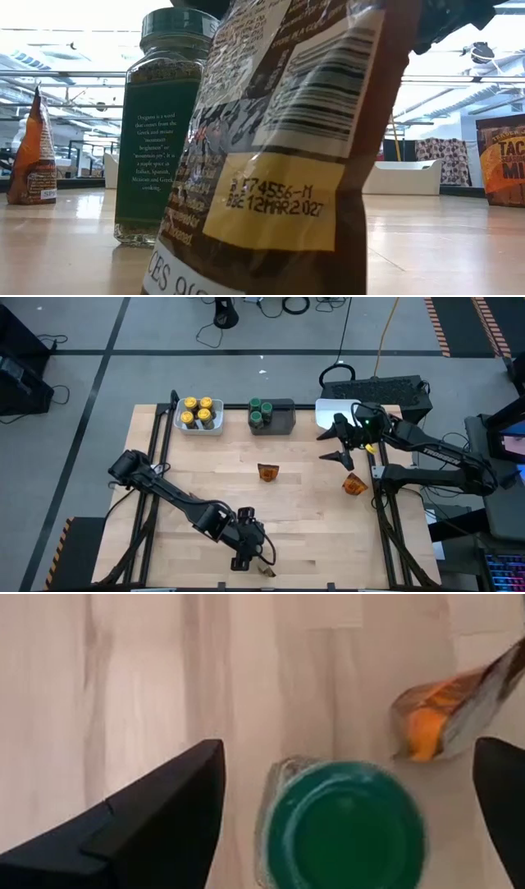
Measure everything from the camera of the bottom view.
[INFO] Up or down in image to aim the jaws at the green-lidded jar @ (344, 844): down
